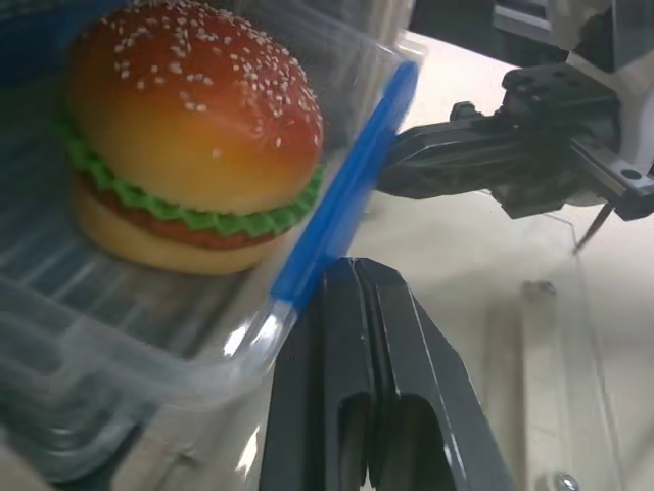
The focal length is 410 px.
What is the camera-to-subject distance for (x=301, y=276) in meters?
0.088

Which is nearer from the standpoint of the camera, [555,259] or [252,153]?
[252,153]

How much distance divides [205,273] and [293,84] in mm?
84

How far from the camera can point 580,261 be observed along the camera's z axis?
0.262 meters

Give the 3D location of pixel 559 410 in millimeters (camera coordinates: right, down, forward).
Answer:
(105, 74, 181)

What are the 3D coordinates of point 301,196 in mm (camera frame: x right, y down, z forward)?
(-10, -21, 168)

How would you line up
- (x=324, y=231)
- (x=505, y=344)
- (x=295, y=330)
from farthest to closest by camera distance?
1. (x=505, y=344)
2. (x=324, y=231)
3. (x=295, y=330)

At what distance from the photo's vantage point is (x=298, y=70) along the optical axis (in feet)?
0.546

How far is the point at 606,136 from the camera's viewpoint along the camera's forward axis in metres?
0.151

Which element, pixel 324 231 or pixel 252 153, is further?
pixel 252 153

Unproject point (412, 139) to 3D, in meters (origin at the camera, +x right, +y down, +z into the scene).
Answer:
(0.035, -0.044, 0.166)

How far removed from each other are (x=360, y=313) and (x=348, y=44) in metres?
0.219

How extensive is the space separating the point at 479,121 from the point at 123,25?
0.463 feet

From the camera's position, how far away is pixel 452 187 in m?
0.177

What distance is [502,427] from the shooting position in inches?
6.68

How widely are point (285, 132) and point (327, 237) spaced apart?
2.62 inches

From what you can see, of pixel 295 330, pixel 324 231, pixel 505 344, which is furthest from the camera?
pixel 505 344

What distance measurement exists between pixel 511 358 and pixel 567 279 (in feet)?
0.272

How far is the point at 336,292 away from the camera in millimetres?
75

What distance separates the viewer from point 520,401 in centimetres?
18.1

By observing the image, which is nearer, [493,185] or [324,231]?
[324,231]

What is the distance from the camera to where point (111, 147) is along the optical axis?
136 mm
